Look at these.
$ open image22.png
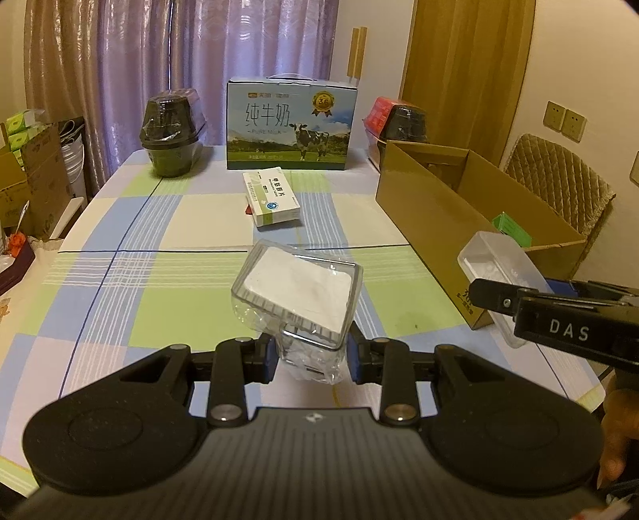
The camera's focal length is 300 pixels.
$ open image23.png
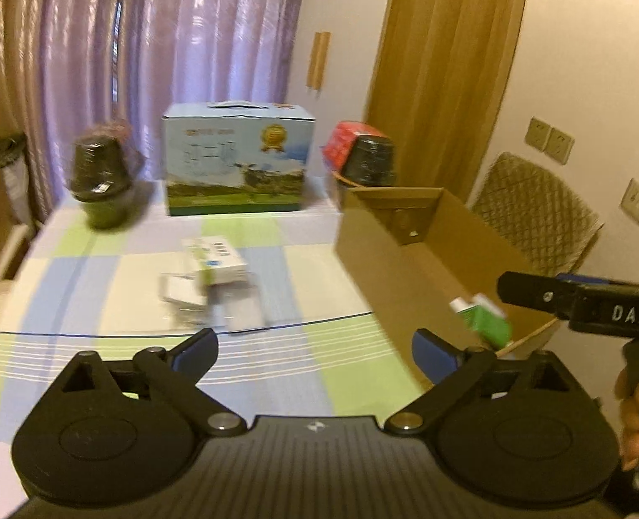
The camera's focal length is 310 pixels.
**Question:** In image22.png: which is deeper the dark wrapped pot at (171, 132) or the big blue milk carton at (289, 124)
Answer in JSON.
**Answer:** {"result": "big blue milk carton"}

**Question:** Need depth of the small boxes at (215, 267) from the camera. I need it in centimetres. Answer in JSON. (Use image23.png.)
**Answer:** {"result_cm": 38.7}

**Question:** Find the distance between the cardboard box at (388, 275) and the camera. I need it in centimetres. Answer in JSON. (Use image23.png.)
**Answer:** {"result_cm": 40.5}

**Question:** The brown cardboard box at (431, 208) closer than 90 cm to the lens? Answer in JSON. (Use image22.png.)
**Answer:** {"result": true}

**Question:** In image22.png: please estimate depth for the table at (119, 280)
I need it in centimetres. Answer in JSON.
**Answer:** {"result_cm": 34.5}

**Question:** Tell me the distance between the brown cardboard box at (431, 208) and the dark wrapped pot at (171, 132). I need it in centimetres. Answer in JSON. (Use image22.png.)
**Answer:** {"result_cm": 49.1}

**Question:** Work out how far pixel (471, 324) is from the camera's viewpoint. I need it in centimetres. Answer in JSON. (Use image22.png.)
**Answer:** {"result_cm": 33.9}

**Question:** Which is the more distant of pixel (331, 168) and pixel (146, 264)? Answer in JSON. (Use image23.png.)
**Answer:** {"result": "pixel (331, 168)"}

